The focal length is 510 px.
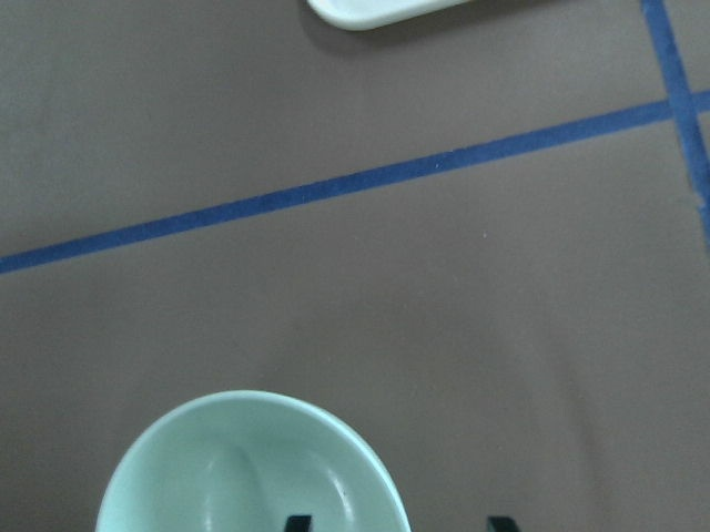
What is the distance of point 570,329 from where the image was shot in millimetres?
235

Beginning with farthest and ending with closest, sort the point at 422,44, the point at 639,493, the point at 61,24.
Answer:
the point at 61,24 > the point at 422,44 > the point at 639,493

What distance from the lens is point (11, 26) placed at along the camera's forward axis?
0.32 metres

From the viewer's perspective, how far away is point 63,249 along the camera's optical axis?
0.969ft

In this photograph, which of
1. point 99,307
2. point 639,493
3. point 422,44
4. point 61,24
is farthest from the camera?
point 61,24

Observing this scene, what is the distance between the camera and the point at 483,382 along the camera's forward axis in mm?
241

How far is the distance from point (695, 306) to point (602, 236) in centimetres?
4.9

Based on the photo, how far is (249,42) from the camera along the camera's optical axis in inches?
11.20

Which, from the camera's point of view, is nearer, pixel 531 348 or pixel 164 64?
pixel 531 348

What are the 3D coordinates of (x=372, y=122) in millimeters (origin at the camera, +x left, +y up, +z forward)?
(-8, 73, 265)

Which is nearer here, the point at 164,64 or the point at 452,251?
the point at 452,251

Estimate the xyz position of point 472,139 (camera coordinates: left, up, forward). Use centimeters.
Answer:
(-5.7, 6.2, 25.4)

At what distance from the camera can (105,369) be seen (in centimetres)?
28.1

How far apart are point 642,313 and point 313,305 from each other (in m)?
0.15

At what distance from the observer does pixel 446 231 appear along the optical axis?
0.25m

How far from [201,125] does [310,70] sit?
68 mm

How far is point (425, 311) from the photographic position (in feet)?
0.82

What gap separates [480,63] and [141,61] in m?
0.19

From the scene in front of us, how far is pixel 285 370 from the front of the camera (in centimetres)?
26.0

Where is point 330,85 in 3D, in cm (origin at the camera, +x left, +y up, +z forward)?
(1.4, 9.5, 27.2)

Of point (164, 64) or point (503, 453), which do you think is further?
point (164, 64)

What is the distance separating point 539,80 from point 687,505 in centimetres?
20.3

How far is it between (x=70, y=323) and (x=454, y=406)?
215 millimetres
